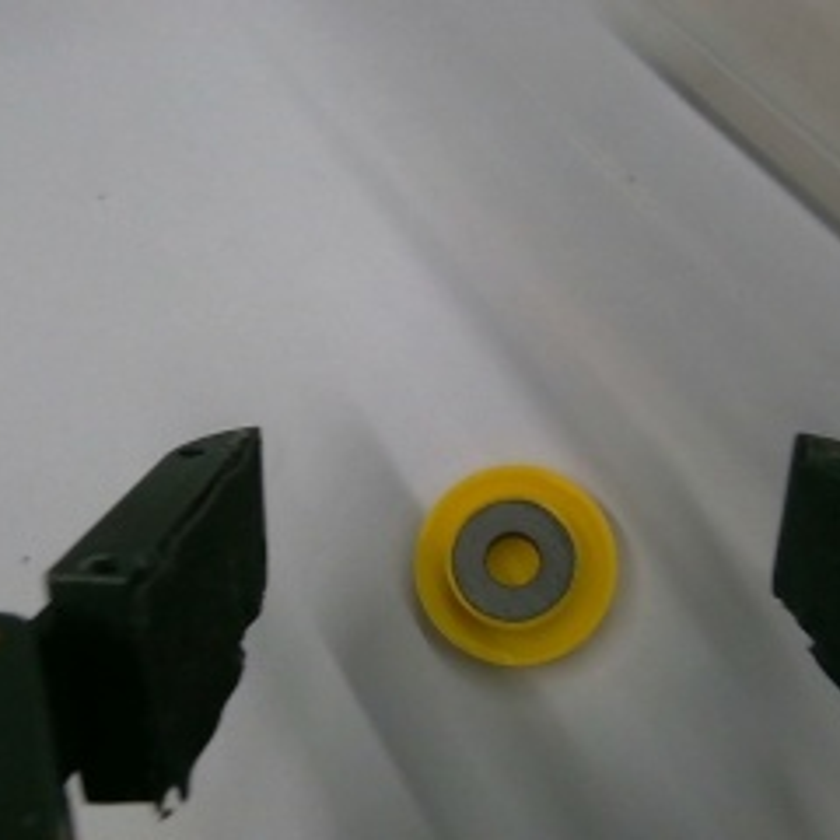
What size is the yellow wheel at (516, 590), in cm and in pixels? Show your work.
Physical span ~ 2.9 cm
Edge pixels: (516, 467), (516, 663)
Span in the image = 663 - 467 = 196 px
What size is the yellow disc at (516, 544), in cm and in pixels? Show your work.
Physical span ~ 2.9 cm
Edge pixels: (516, 467), (516, 663)
Span in the image = 663 - 467 = 196 px
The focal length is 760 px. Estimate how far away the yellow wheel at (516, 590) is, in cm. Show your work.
Depth = focal length * physical span / span in the image = 760 * 2.9 / 196 = 11.2 cm
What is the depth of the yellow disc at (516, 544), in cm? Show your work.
Depth = focal length * physical span / span in the image = 760 * 2.9 / 196 = 11.2 cm
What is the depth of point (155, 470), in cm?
8.3
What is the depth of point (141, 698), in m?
0.063
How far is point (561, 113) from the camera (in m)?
0.150
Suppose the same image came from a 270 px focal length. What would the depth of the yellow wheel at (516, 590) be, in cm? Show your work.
Depth = focal length * physical span / span in the image = 270 * 2.9 / 196 = 4.0 cm
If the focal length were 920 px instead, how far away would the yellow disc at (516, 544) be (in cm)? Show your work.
Depth = focal length * physical span / span in the image = 920 * 2.9 / 196 = 13.6 cm
